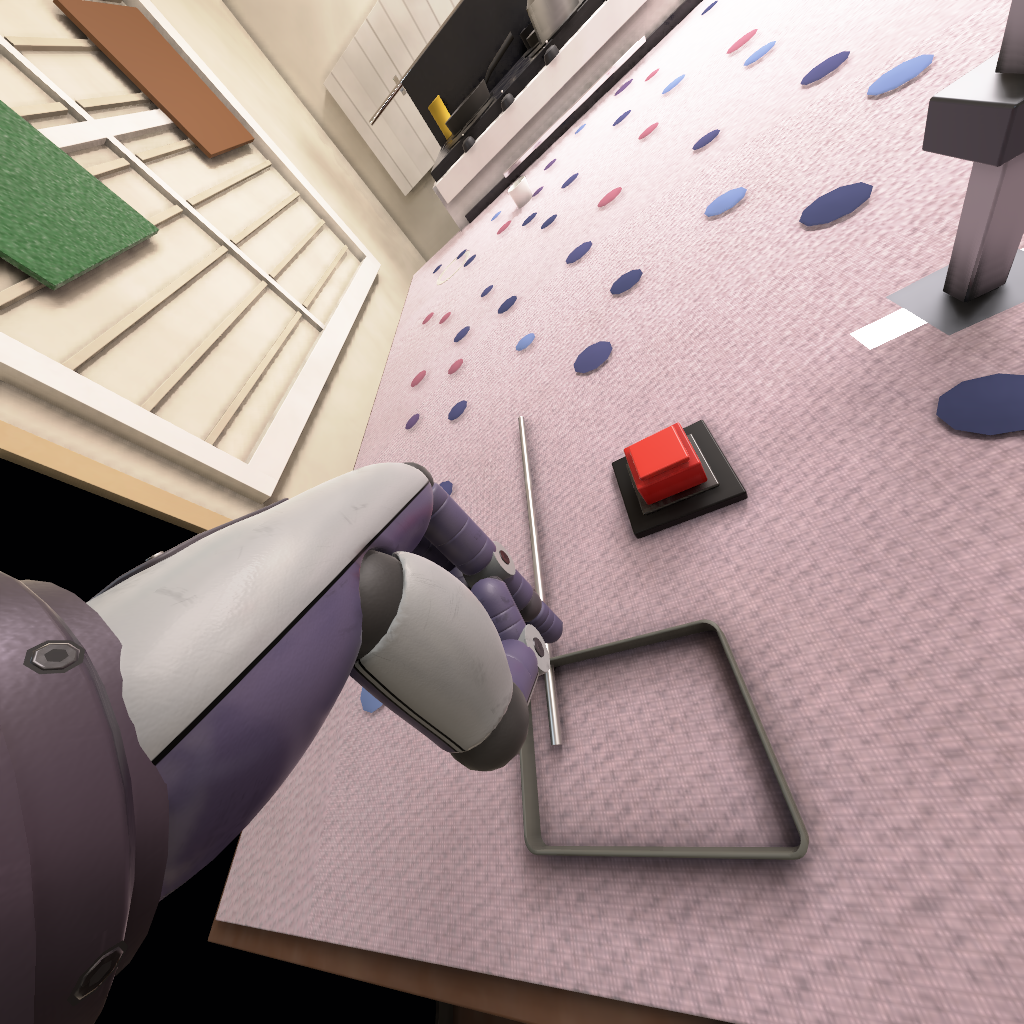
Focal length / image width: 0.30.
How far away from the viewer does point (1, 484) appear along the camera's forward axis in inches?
24.40

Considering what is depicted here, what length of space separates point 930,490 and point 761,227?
0.420m

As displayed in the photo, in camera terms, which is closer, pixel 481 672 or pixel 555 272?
pixel 481 672

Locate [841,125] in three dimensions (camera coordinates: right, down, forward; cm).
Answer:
(43.2, -50.7, 47.3)

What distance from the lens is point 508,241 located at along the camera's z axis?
42.62 inches

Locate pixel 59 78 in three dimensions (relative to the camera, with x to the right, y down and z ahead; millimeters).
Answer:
(-1244, -1192, 992)

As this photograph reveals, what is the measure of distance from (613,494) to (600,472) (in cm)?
3.9

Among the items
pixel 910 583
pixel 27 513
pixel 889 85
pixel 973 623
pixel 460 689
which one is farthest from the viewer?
pixel 27 513

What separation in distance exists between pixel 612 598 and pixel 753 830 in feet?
0.565

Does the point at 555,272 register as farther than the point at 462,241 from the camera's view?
No

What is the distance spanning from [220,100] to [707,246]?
2196 mm

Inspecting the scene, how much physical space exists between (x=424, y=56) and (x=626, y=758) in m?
2.692

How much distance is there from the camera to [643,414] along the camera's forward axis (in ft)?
1.407

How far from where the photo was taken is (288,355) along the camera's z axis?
127.4cm

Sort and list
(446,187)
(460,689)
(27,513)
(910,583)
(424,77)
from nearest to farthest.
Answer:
(460,689) → (910,583) → (27,513) → (446,187) → (424,77)

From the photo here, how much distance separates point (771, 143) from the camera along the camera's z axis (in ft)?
1.786

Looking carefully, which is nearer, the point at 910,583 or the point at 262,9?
the point at 910,583

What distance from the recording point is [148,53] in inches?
48.69

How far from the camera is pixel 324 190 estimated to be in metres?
1.934

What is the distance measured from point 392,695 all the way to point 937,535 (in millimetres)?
336

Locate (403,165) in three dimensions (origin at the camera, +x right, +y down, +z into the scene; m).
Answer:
(-0.694, -2.217, 2.307)

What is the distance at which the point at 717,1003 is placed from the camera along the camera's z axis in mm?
193

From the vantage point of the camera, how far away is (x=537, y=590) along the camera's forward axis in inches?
14.88
